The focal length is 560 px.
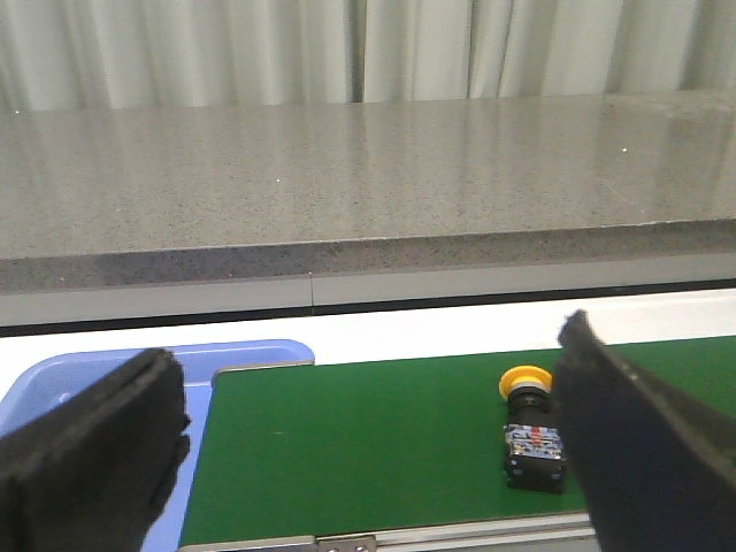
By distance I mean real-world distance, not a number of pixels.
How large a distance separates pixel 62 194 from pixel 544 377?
0.62m

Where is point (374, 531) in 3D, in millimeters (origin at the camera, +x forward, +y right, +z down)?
(324, 3, 160)

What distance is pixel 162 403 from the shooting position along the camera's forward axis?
9.4 cm

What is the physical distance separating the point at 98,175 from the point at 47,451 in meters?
0.80

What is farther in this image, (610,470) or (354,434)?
(354,434)

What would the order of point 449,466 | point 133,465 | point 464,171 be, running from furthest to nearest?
point 464,171 > point 449,466 > point 133,465

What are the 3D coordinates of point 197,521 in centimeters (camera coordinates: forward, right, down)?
(33.2, -10.0, 15.8)

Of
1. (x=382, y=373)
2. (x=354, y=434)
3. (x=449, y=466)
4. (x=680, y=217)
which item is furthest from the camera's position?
(x=680, y=217)

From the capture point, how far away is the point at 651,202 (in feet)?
2.12

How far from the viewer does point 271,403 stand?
41.6cm

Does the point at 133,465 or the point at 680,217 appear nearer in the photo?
the point at 133,465

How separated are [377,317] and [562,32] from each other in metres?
0.87

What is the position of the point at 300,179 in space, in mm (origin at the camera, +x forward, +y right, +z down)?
(761, -92, -95)

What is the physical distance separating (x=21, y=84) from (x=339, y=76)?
24.34 inches

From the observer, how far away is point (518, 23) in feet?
3.70

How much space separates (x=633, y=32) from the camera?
1214mm

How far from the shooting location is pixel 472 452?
0.37 m

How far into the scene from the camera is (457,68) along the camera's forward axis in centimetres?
115.5

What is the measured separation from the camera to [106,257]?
0.58 m

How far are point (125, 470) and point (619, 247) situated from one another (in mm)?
617

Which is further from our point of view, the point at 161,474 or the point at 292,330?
the point at 292,330

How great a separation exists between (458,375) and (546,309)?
0.23m

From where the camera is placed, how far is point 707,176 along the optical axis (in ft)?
2.32
